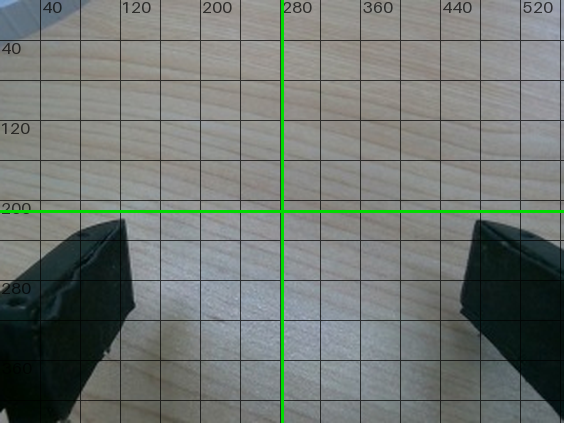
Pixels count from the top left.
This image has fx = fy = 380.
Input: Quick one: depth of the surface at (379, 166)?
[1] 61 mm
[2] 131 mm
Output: [2]
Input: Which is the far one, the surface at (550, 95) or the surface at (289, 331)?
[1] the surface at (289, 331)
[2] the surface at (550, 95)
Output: [2]
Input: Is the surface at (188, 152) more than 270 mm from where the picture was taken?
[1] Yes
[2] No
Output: [2]
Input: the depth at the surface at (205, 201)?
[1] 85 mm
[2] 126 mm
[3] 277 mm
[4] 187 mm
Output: [2]
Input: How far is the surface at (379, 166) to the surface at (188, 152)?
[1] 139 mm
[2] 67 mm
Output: [2]
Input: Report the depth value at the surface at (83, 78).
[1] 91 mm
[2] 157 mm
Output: [2]
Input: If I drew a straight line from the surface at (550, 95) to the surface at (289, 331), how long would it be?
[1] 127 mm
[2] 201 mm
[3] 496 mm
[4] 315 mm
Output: [1]
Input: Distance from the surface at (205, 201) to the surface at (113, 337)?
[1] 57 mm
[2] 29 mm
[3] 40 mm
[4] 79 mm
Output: [1]
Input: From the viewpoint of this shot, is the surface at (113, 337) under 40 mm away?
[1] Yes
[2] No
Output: [2]
